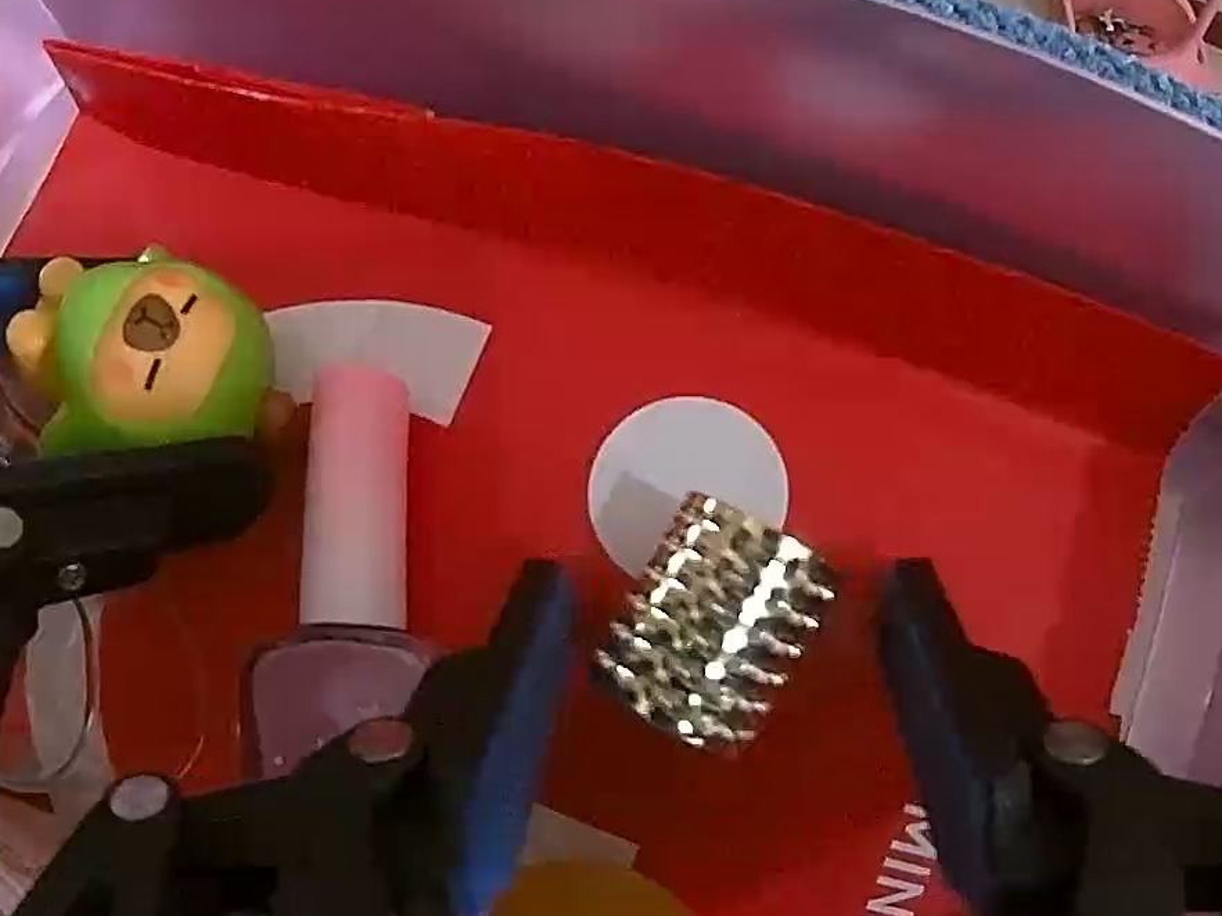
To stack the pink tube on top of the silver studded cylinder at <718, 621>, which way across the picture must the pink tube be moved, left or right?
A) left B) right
B) right
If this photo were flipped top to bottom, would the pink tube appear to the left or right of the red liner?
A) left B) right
A) left
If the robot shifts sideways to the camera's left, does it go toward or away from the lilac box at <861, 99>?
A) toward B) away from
B) away from
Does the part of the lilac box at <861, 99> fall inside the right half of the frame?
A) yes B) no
A) yes
